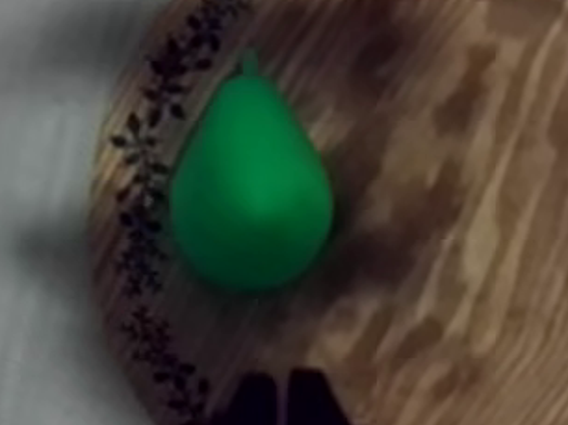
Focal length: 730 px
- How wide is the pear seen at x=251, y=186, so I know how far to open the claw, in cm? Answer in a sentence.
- The pear seen at x=251, y=186 is roughly 6 centimeters across.
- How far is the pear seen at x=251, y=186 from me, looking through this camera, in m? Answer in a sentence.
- In this image, the depth of the pear seen at x=251, y=186 is roughly 0.25 meters.
